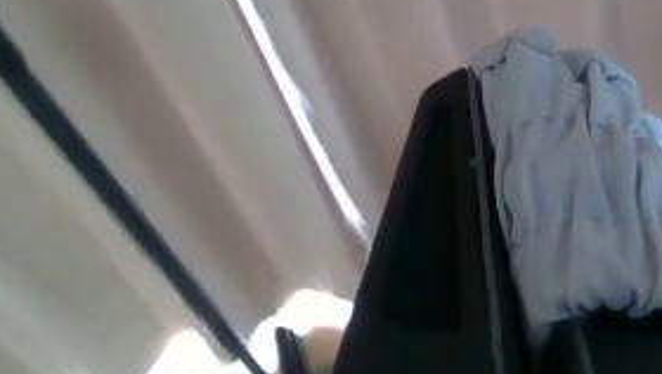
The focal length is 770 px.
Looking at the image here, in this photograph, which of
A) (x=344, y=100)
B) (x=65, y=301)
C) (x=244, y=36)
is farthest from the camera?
(x=65, y=301)

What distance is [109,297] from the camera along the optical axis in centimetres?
116.5

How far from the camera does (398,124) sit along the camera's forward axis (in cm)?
106.2

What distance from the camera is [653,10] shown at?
102.4 centimetres

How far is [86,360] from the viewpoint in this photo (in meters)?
1.24

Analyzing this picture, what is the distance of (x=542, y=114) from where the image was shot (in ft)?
0.31

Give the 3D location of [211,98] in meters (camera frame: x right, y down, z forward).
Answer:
(-0.138, -0.107, 0.941)

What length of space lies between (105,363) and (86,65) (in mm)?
569

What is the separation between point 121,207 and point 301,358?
0.62 m

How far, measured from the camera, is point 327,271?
4.019 feet

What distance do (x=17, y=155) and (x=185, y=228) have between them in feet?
0.80

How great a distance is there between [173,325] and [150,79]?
0.48m

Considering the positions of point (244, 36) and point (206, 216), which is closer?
point (244, 36)

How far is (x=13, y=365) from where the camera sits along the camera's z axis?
1.24m

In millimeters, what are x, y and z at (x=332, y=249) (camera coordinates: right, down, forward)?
(5, 90, 1174)

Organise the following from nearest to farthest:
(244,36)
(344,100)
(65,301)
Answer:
(244,36) → (344,100) → (65,301)

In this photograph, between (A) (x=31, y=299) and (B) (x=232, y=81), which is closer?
(B) (x=232, y=81)

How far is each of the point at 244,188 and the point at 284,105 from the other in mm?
183

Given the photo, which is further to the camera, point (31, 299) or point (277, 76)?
point (31, 299)

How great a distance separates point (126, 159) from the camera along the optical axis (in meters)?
0.96

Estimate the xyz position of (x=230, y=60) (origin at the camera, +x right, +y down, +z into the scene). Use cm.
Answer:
(-11.0, -14.3, 88.1)

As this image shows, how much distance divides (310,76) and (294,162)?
0.14 meters

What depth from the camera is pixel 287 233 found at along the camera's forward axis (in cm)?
115.4
